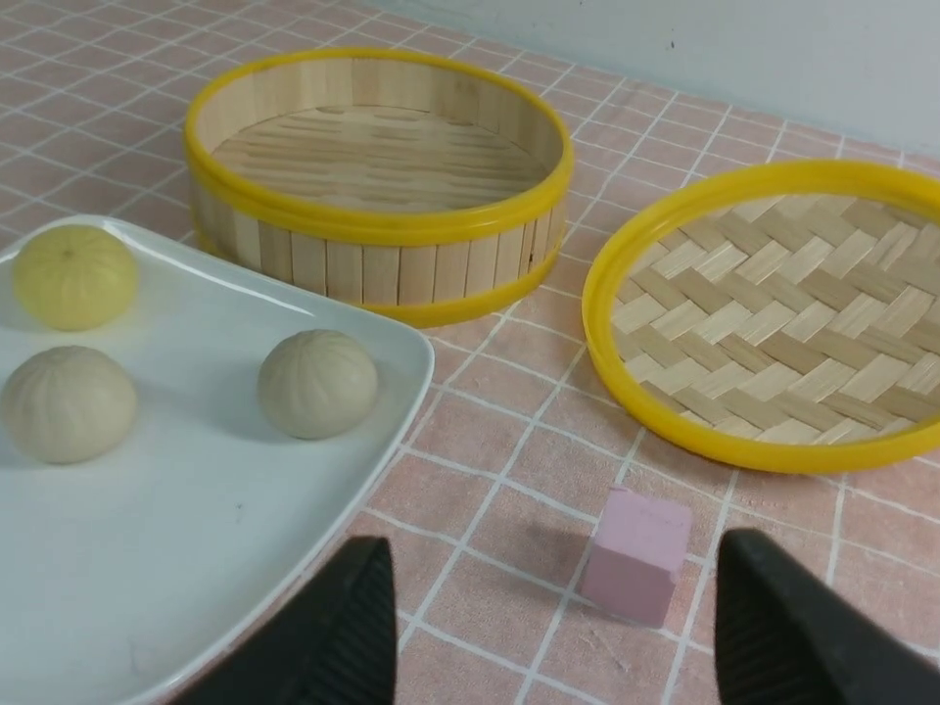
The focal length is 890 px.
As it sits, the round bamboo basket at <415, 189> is 6.6 cm tall.
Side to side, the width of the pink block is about 3.3 cm.
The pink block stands 3.5 cm high.
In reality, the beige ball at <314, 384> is 5.1 cm wide.
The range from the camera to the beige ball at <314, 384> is 38.3 cm.
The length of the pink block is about 4.8 cm.
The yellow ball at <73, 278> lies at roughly 42.1 cm from the camera.
